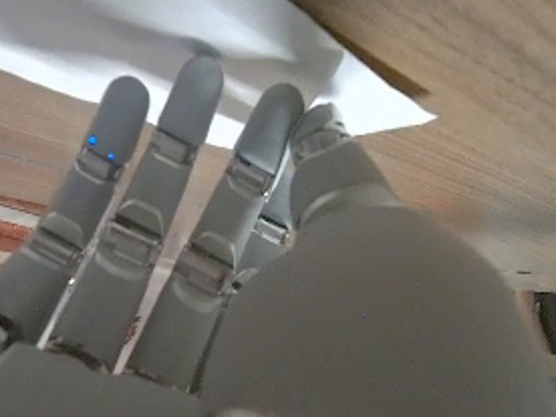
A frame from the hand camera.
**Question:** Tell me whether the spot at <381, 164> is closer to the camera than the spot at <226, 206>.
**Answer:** No.

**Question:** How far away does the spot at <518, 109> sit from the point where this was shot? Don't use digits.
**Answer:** Sixteen centimetres.

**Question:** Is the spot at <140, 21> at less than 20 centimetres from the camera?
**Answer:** Yes.

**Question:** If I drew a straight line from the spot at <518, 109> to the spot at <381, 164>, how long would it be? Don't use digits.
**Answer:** Seven centimetres.

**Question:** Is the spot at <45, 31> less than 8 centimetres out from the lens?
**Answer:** No.

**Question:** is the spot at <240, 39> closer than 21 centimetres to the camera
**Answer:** Yes.

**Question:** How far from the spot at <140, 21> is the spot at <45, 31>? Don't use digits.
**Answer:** Four centimetres.

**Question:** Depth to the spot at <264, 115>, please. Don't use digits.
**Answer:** Thirteen centimetres.

